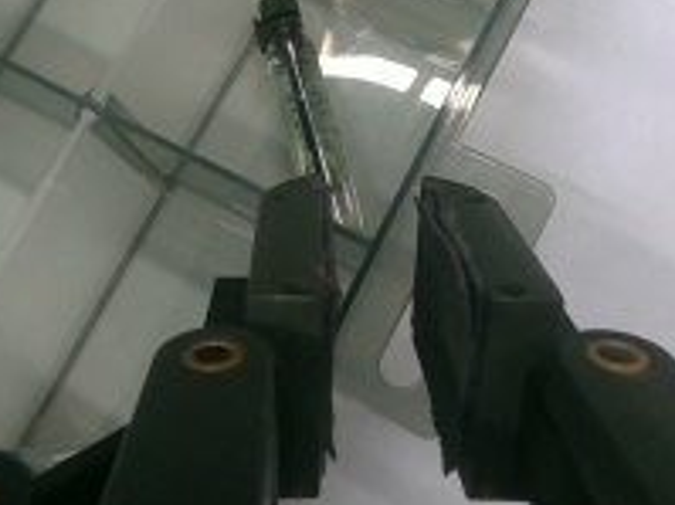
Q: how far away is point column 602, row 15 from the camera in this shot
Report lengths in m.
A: roughly 0.152 metres
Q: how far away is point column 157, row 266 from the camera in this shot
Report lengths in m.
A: roughly 0.147 metres
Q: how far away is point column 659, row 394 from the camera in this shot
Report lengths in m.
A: roughly 0.066 metres
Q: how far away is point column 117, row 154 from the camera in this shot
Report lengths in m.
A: roughly 0.123 metres
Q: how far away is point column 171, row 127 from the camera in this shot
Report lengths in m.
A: roughly 0.138 metres
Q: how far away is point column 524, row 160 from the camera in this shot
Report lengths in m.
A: roughly 0.148 metres
